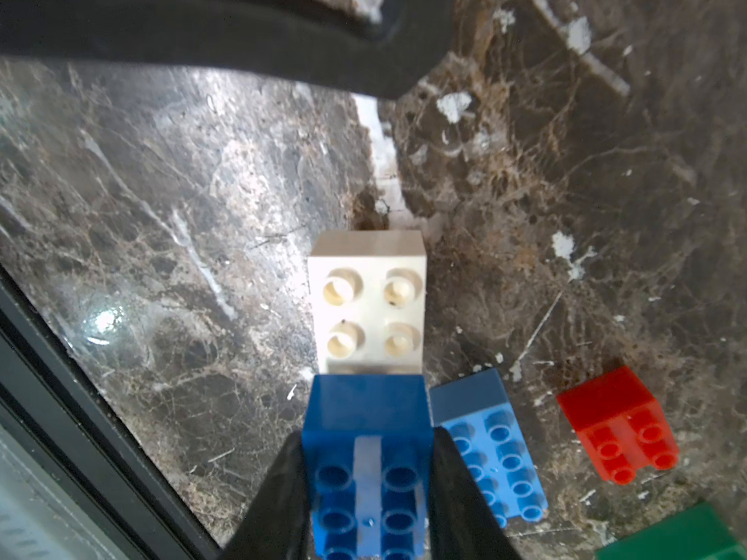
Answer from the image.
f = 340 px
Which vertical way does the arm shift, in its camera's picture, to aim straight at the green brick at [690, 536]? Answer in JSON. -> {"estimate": "down"}
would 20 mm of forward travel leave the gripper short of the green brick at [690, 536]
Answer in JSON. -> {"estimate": true}
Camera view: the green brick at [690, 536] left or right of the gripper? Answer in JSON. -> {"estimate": "right"}
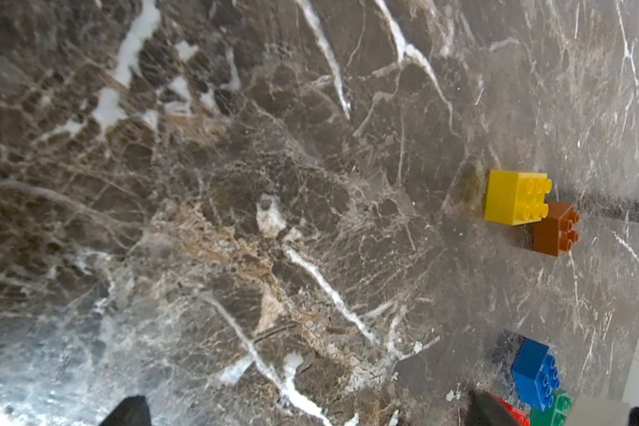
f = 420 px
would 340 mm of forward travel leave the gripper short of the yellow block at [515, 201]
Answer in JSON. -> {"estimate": false}
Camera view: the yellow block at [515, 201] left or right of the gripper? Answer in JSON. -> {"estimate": "right"}
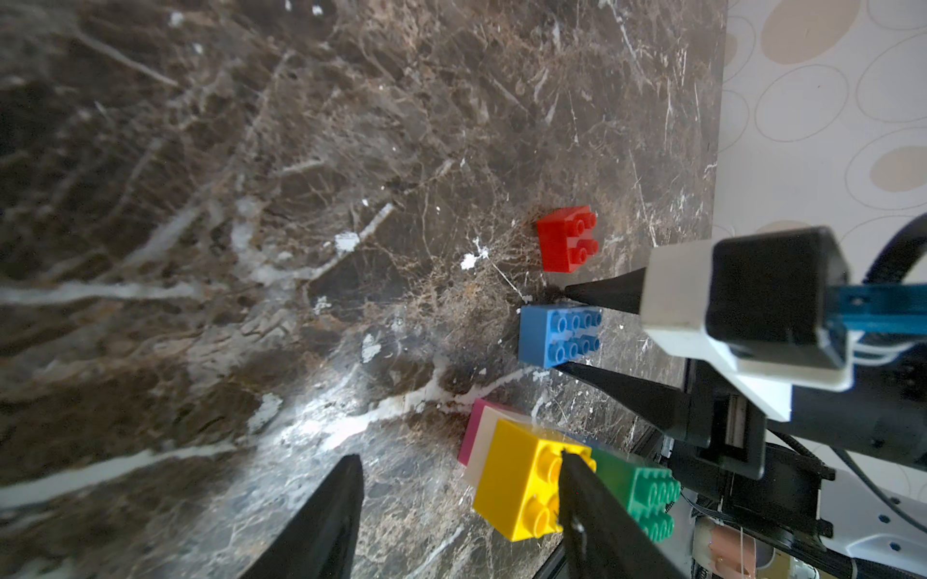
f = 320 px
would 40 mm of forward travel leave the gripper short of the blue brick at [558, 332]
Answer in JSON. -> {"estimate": true}
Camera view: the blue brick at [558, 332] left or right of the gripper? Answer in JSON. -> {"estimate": "right"}
